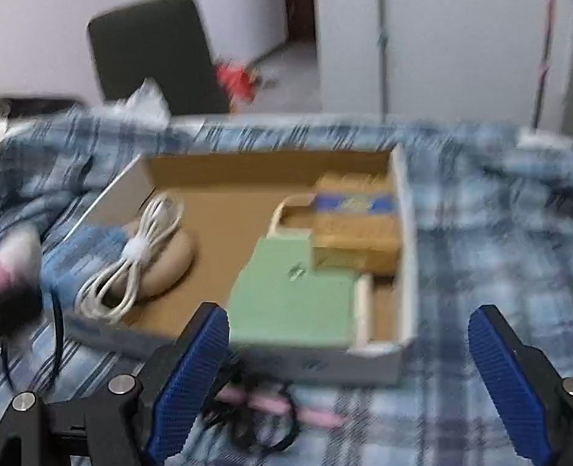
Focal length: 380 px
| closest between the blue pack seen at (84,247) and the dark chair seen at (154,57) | blue pack |
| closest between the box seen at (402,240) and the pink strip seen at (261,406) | pink strip |
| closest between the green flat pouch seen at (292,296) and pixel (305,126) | green flat pouch seen at (292,296) |
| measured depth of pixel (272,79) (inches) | 119.2 |
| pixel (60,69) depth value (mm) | 1515 |
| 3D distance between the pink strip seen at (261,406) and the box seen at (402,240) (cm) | 12.0 |
